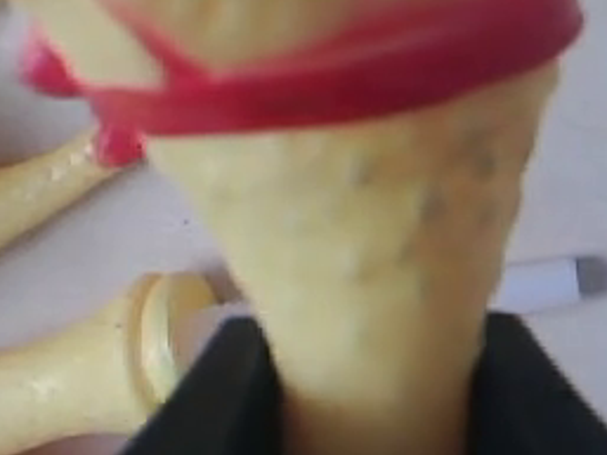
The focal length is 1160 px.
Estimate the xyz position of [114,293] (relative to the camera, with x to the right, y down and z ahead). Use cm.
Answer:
(-5.2, 1.8, 32.8)

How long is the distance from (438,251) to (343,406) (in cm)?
1.6

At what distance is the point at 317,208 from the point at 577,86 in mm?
198

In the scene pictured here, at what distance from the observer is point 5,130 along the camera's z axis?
32.5 centimetres

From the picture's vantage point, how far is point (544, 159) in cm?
27.9

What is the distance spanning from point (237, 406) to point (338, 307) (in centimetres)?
1.3

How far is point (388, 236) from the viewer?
8.8cm

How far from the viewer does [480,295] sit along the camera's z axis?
0.10m

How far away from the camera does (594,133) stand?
0.897ft

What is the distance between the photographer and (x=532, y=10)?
8.4cm

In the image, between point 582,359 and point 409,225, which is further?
point 582,359

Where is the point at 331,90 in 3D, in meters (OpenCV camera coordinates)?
(0.002, -0.010, 0.082)

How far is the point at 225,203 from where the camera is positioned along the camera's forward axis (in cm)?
9.0

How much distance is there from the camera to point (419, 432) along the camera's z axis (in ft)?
0.32

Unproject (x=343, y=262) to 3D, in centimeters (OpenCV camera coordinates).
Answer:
(0.3, 0.3, 8.9)

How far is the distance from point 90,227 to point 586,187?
0.14 metres

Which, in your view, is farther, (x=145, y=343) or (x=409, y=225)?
(x=145, y=343)

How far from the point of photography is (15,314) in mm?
340

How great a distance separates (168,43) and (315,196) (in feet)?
0.05
